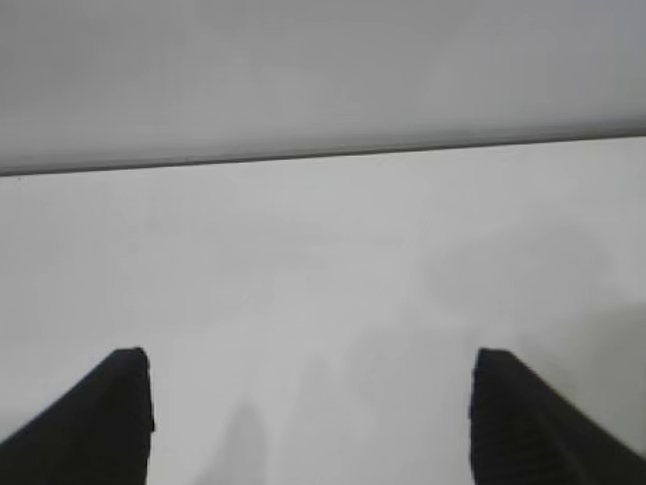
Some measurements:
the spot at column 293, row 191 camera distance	31.8 cm
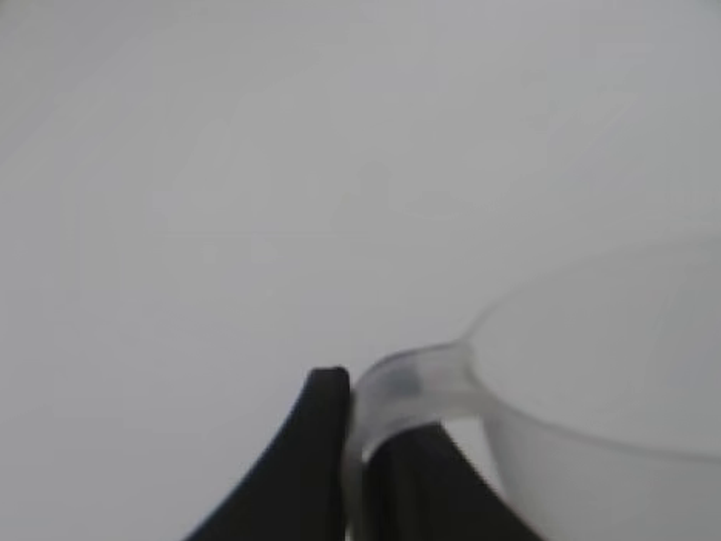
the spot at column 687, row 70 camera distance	43.2 cm
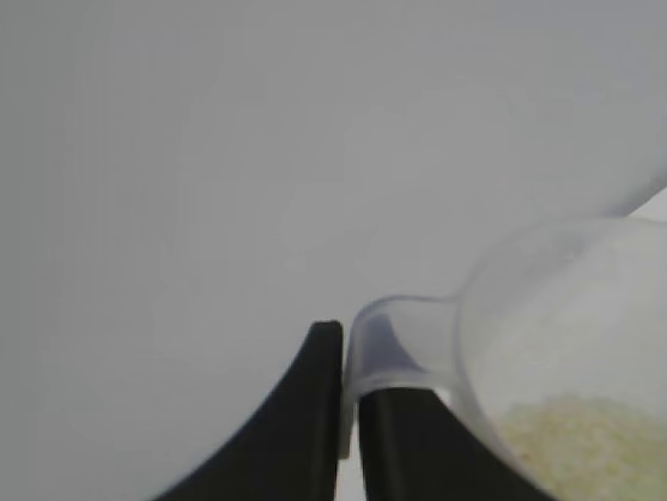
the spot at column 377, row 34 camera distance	34.7 cm
